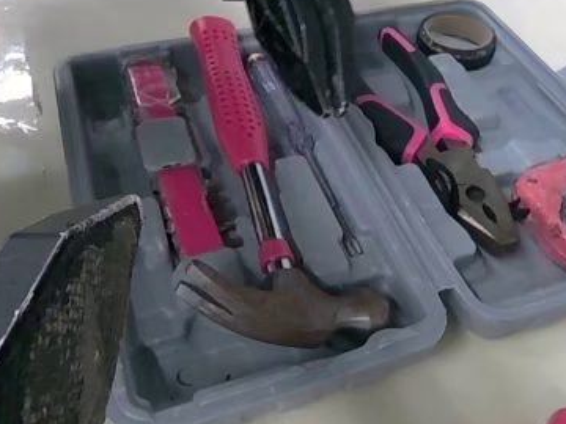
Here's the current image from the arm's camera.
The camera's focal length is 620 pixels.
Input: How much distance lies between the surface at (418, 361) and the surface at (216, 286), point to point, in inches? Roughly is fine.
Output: The straight-line distance between the surface at (418, 361) and the surface at (216, 286) is 3 in.
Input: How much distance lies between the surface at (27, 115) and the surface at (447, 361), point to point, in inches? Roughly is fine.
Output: The straight-line distance between the surface at (27, 115) and the surface at (447, 361) is 9 in.
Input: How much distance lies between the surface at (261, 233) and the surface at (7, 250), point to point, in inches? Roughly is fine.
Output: The straight-line distance between the surface at (261, 233) and the surface at (7, 250) is 7 in.
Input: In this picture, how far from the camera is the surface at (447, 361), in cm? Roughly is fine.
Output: From the lens, the surface at (447, 361) is about 23 cm away.
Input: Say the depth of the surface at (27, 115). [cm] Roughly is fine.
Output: The camera sees the surface at (27, 115) at a depth of 31 cm.
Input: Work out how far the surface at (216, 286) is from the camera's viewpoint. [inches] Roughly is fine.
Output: The distance from the camera to the surface at (216, 286) is 8 in.
